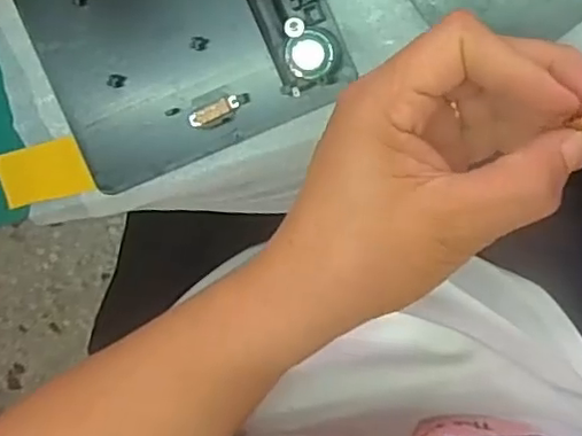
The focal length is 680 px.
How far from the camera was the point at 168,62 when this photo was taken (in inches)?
12.26

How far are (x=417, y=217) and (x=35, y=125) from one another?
0.664 feet

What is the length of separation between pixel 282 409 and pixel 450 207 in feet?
0.528

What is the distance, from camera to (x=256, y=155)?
0.321 m

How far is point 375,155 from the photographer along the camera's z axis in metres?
0.220

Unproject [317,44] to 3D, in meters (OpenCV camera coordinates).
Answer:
(0.011, -0.072, 0.276)

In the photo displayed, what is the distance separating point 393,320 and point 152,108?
158mm

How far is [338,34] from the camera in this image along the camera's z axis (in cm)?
29.5

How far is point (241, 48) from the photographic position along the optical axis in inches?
11.98

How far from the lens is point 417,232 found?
0.219m

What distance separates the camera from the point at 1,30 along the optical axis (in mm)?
325

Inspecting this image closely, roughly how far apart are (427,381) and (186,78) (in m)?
0.180

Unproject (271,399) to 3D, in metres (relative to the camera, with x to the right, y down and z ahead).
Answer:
(-0.008, 0.084, 0.344)

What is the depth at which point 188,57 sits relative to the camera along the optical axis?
30.9 centimetres

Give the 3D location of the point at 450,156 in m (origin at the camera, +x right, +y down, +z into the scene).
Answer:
(0.063, -0.024, 0.263)

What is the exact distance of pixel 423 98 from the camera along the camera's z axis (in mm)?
217

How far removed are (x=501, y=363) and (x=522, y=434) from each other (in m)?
0.069

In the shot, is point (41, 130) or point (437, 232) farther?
point (41, 130)

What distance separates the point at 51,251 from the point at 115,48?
930 millimetres
